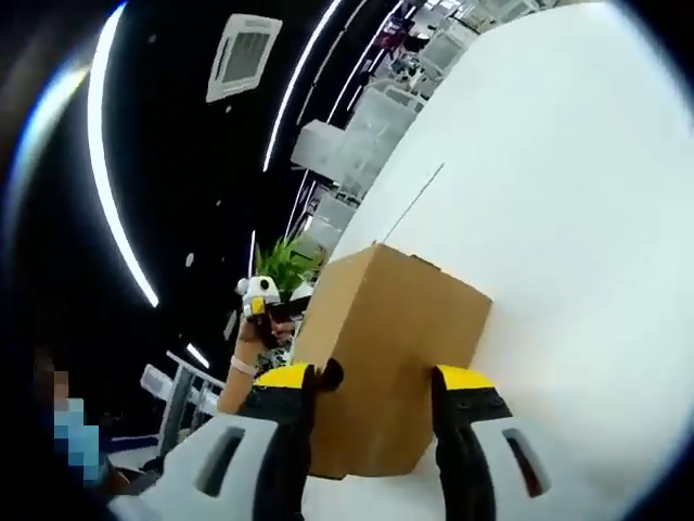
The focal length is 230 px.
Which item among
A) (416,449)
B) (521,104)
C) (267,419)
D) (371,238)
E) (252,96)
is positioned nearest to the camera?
(267,419)

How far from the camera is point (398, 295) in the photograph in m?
0.113

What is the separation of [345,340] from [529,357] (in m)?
0.104

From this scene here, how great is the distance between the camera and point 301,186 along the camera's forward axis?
453.2 centimetres

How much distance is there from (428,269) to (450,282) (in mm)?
17

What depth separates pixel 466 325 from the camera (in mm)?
128

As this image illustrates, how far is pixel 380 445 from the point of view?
109mm

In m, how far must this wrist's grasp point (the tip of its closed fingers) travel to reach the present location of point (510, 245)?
0.124

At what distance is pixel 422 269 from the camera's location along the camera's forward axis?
118 mm

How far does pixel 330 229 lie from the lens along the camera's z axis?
1.881 m

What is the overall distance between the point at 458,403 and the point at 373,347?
5.0 cm

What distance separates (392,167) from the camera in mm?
705

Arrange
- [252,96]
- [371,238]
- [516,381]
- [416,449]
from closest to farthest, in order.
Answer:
[516,381]
[416,449]
[371,238]
[252,96]

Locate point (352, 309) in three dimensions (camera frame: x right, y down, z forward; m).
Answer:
(-0.004, 0.021, 0.106)

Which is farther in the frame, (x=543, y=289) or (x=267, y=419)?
(x=543, y=289)

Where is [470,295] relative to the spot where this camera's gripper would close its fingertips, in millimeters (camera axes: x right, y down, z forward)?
(55, -37, 2)

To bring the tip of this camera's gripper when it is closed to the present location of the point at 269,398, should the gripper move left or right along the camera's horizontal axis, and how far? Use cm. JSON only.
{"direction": "left", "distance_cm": 4.8}

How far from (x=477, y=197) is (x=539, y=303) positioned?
0.141 m

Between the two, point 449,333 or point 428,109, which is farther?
point 428,109

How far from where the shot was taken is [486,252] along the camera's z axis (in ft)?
0.559

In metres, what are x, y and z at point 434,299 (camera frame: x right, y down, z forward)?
(0.040, 0.018, 0.120)

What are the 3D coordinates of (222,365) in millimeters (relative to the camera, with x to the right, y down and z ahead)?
(-2610, 1865, 3432)

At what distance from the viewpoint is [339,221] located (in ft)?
6.132

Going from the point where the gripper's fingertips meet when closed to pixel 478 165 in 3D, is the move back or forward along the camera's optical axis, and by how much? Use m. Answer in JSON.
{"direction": "forward", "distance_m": 0.099}

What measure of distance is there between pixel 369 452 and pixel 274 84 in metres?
4.002

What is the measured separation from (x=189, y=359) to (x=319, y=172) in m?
4.518

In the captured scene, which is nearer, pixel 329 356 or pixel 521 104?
pixel 329 356
